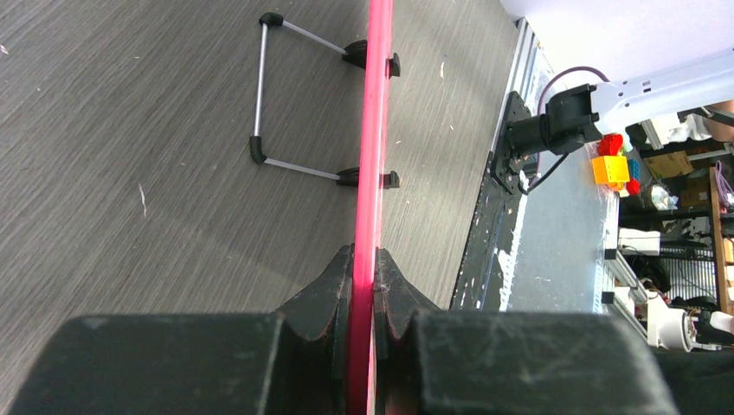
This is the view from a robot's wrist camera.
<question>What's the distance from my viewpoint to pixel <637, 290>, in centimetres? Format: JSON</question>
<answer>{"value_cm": 98.0}</answer>
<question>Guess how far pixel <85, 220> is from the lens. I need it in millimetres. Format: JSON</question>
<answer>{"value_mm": 256}</answer>
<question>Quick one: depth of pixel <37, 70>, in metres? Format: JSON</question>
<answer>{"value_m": 0.249}</answer>
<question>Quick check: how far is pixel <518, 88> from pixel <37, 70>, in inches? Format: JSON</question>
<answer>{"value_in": 28.3}</answer>
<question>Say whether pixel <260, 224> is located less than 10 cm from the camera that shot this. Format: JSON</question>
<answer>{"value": false}</answer>
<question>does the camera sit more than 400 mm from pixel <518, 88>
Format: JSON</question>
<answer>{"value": true}</answer>
